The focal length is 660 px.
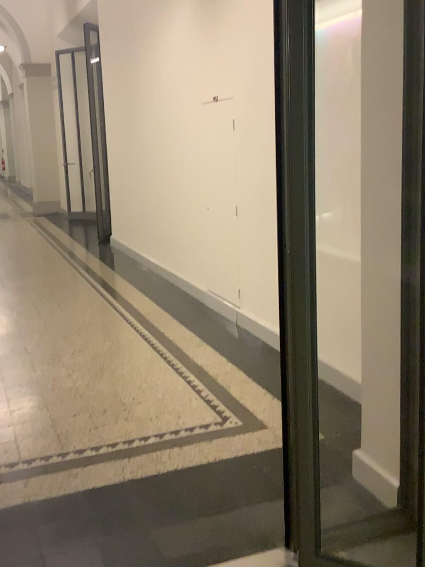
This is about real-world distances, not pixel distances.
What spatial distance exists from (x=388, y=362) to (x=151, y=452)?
1535 mm

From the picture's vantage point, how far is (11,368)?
4.36 metres

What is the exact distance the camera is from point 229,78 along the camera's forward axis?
476 centimetres

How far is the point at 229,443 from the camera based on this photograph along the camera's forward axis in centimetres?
327

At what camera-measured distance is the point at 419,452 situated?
6.64ft

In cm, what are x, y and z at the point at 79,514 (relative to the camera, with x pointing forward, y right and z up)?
(268, -53, -91)

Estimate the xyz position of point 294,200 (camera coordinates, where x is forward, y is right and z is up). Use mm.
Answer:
(2033, 254, 257)

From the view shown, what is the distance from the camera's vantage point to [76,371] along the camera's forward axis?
4.29 metres

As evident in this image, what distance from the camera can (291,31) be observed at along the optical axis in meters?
1.92

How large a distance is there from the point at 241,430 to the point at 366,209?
69.8 inches

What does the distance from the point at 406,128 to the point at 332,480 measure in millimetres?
1600

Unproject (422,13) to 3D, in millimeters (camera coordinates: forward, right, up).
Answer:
(1884, 609, 783)

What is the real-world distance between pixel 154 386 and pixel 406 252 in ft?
7.86

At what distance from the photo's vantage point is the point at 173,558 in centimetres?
239

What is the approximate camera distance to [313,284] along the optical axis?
214cm

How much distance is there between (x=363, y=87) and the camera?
1888 millimetres
